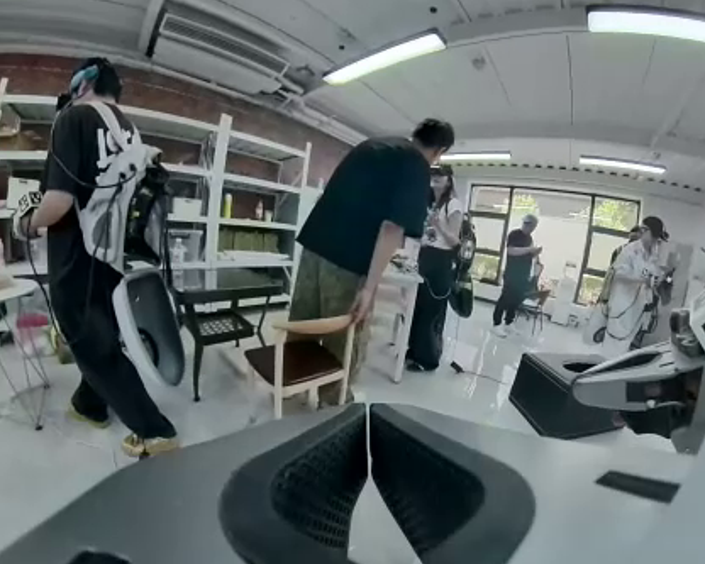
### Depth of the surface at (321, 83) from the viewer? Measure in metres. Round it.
Approximately 2.5 m

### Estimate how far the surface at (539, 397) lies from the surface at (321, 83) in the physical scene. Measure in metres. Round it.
Approximately 3.3 m

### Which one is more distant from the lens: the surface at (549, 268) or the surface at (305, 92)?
The surface at (549, 268)

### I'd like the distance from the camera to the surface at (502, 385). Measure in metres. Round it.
Approximately 1.8 m

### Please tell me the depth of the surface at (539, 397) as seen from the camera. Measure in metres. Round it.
Approximately 0.3 m

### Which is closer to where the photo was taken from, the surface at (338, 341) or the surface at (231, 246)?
The surface at (338, 341)

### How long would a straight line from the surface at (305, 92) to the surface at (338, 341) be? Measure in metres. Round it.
Approximately 3.0 m

